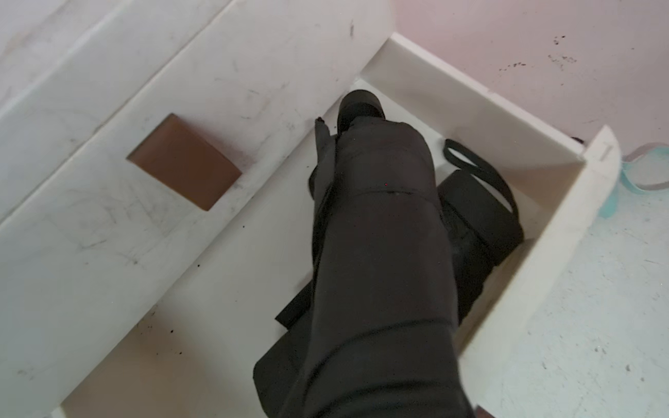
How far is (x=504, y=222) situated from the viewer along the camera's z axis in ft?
0.604

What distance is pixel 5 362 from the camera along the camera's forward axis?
0.139m

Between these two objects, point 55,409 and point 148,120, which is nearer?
point 148,120

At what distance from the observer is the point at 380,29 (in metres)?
0.170

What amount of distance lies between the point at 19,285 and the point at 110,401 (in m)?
0.102

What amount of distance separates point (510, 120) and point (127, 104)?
0.538 ft

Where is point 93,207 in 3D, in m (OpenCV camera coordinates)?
(-0.077, -0.002, 0.123)

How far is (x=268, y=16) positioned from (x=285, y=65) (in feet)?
0.069

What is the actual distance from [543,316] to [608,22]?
10.98 inches

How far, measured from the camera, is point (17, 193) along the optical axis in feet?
0.347

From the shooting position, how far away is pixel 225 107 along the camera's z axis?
134 millimetres

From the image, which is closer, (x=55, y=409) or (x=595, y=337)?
(x=55, y=409)

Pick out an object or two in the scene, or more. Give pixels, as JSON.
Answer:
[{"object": "black umbrella", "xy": [378, 241]}]

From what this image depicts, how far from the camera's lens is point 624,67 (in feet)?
0.931

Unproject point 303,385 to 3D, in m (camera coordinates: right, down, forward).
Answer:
(-0.006, 0.035, 0.079)

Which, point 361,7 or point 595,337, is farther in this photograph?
point 595,337

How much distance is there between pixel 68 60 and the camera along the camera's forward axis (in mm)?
94

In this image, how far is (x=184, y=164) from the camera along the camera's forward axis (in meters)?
0.131
